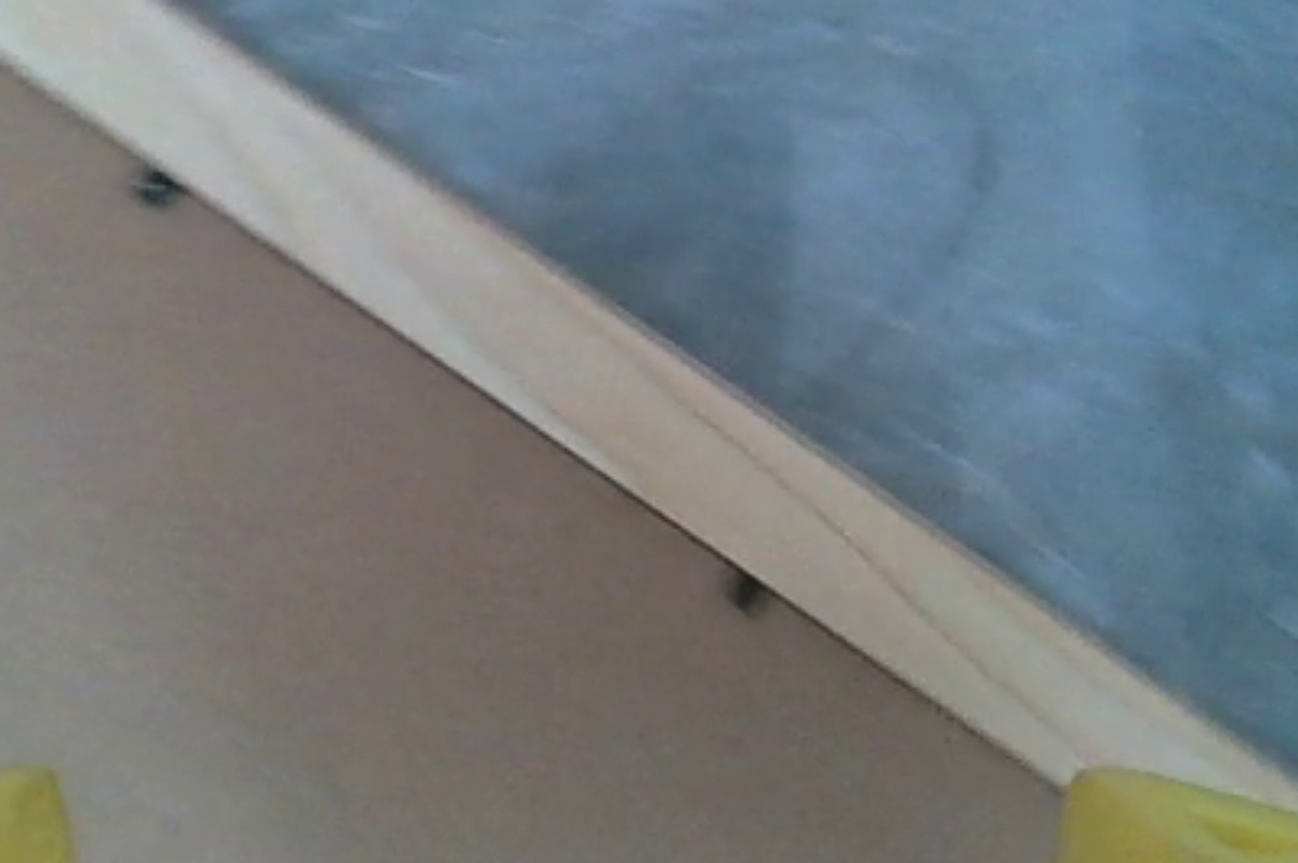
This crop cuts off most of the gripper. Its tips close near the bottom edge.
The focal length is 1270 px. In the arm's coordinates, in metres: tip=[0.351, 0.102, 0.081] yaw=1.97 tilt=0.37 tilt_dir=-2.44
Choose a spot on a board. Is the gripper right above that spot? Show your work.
Board: at (4, 501)
Where the gripper would land: (627, 585)
Gap right in the image ≈ -0.080 m
Gap up in the image ≈ 0.010 m
Image right, in the arm's axes = (cos(yaw), sin(yaw)) = (cos(1.97), sin(1.97)) = (-0.389, 0.921)
Image up, in the arm's axes = (-sin(yaw), cos(yaw)) = (-0.921, -0.389)
Move = gap right × image right + gap up × image up = -0.080 × (-0.389, 0.921) + 0.010 × (-0.921, -0.389) = (0.022, -0.078) m
New position = tip + move = (0.351, 0.102) + (0.022, -0.078) = (0.373, 0.024) m
Length of the move = √(0.022² + (-0.078)²) = 0.081 m
Lined up (within 0.02 m)? 0.081 ≥ 0.02, so no
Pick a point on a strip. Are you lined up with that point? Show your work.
Strip: at (329, 209)
Where the gripper would land: (627, 585)
Gap right in the image ≈ -0.036 m
Gap up in the image ≈ 0.047 m
Image right, in the arm's axes = (cos(yaw), sin(yaw)) = (cos(1.97), sin(1.97)) = (-0.389, 0.921)
Image up, in the arm's axes = (-sin(yaw), cos(yaw)) = (-0.921, -0.389)
Move = gap right × image right + gap up × image up = -0.036 × (-0.389, 0.921) + 0.047 × (-0.921, -0.389) = (-0.029, -0.051) m
New position = tip + move = (0.351, 0.102) + (-0.029, -0.051) = (0.322, 0.051) m
Length of the move = √((-0.029)² + (-0.051)²) = 0.059 m
Lined up (within 0.02 m)? 0.059 ≥ 0.02, so no
